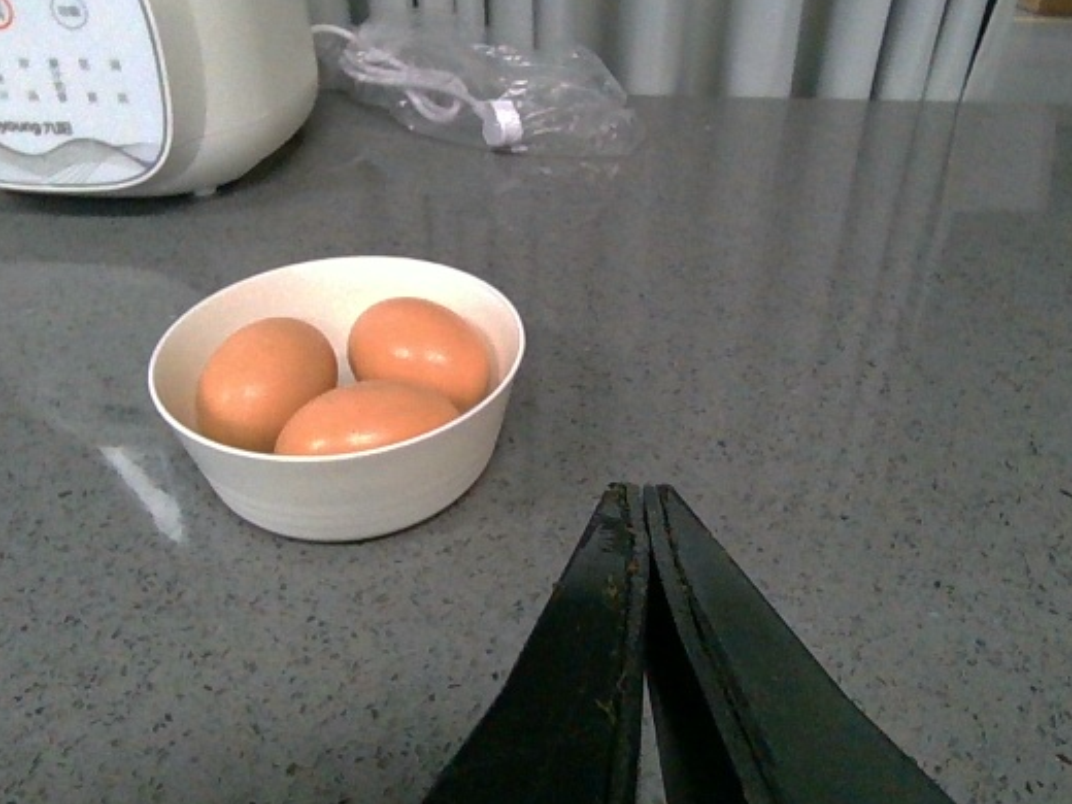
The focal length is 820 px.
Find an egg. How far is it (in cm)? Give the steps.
Pixel: (409, 339)
Opposite edges: (353, 326), (489, 369)
Span in pixels = √((489 - 353)² + (369 - 326)²) = 143 px
True span ≈ 5.2 cm
Depth = focal length · true span / span in pixels = 820 · 5.2 / 143 = 29.8 cm
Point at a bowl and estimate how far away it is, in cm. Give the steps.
Pixel: (367, 493)
Opposite edges: (153, 398), (508, 398)
Span in pixels = 508 - 153 = 355 px
True span ≈ 10.6 cm
Depth = focal length · true span / span in pixels = 820 · 10.6 / 355 = 24.5 cm
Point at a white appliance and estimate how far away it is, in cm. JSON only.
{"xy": [102, 19], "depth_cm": 38.9}
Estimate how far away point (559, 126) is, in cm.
55.8
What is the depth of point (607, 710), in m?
0.06
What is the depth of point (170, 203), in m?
0.48
